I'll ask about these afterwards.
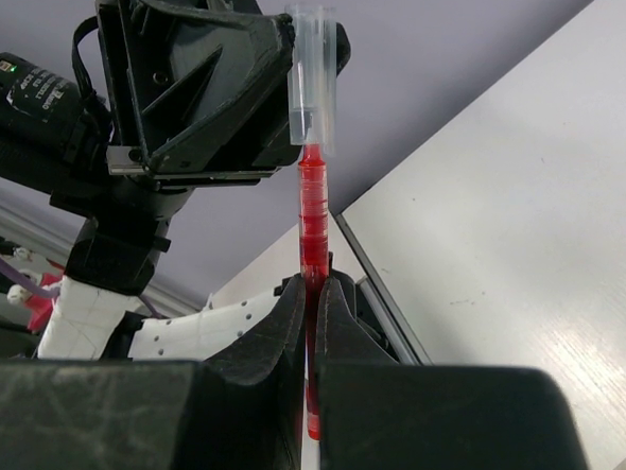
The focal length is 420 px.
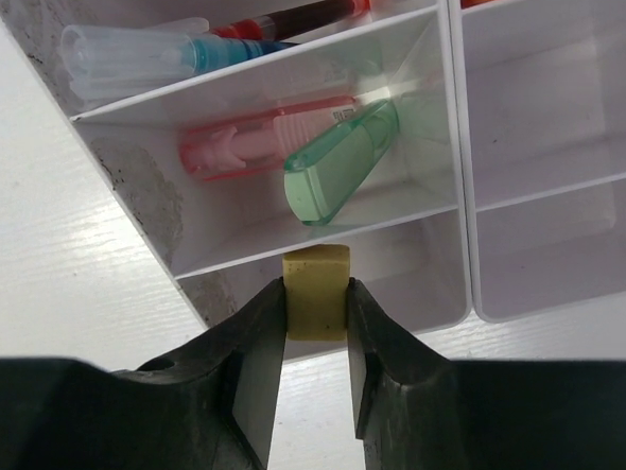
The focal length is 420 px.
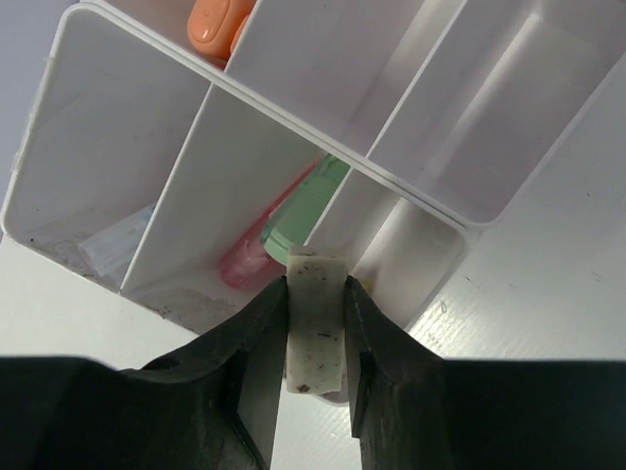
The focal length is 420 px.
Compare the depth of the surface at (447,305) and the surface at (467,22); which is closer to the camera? surface at (467,22)
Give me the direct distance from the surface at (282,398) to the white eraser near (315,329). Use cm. 16.0
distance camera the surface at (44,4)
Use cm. 31.6
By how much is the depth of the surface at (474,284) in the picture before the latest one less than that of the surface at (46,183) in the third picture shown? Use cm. 2.8
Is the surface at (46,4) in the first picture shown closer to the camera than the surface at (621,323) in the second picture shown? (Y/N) N
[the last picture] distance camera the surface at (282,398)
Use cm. 27.6
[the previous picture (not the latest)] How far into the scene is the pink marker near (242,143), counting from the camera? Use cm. 16.4
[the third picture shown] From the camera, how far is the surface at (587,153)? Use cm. 18.8
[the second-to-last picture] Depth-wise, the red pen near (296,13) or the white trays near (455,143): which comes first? white trays
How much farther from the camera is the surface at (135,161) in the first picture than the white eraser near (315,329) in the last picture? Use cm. 3.7
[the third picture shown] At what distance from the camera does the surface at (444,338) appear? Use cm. 22.5
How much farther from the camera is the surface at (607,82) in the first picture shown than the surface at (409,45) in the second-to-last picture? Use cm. 37.3
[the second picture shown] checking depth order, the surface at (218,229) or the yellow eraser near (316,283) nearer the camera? yellow eraser near (316,283)
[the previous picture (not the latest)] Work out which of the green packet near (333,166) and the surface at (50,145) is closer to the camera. green packet near (333,166)
